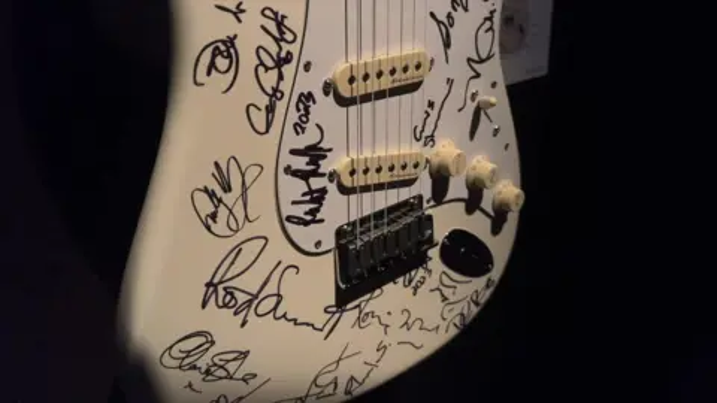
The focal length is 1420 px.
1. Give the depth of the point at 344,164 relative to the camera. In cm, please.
94.5cm.
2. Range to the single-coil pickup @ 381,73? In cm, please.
94.6cm.
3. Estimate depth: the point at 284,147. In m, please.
0.905m.
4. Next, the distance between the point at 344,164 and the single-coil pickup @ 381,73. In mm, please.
65mm.
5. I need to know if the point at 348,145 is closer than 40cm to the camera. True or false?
False.
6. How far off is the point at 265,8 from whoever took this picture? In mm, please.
869mm.
